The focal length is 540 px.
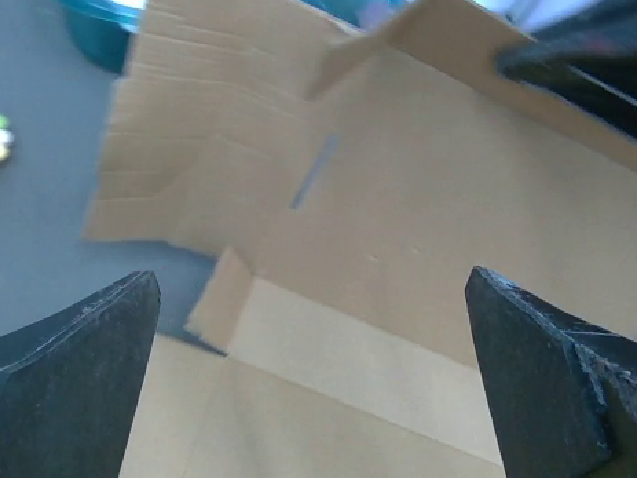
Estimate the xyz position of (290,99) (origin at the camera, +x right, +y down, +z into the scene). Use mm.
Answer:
(-15, -77, 293)

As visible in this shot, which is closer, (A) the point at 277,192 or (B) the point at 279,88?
(B) the point at 279,88

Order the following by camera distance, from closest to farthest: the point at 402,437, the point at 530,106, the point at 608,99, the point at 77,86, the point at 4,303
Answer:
1. the point at 608,99
2. the point at 530,106
3. the point at 4,303
4. the point at 402,437
5. the point at 77,86

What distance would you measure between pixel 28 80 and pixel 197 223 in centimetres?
21.3

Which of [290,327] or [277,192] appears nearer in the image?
[277,192]

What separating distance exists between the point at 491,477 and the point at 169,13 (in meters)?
0.361

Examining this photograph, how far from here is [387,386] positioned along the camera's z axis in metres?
0.394

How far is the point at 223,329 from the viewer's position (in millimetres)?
360

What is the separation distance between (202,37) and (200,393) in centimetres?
21.5

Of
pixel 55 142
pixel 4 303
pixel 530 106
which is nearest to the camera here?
pixel 530 106

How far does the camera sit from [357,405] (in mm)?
377

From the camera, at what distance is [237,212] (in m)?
0.352

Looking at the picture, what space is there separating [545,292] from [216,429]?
0.761 ft

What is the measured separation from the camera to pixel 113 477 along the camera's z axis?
12.0 cm

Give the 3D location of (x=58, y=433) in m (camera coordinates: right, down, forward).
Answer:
(-0.045, 0.034, 0.094)

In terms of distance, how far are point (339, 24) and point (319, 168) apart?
0.299ft

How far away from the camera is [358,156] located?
1.040ft

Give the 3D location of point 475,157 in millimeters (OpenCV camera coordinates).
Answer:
(89, -46, 306)

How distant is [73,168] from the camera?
1.314 feet

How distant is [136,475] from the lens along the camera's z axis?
30.4 cm

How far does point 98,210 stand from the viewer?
1.015 ft

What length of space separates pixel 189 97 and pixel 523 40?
0.164 metres
